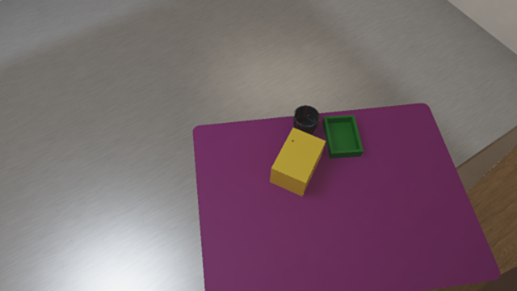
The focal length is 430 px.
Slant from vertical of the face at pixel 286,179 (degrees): 1
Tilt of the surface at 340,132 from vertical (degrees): 90
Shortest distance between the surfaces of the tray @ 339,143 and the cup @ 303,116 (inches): 0.8
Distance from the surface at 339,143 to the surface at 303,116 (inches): 4.1
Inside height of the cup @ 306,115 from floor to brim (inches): 2.2
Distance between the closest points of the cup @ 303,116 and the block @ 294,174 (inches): 0.7
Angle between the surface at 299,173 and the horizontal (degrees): 0
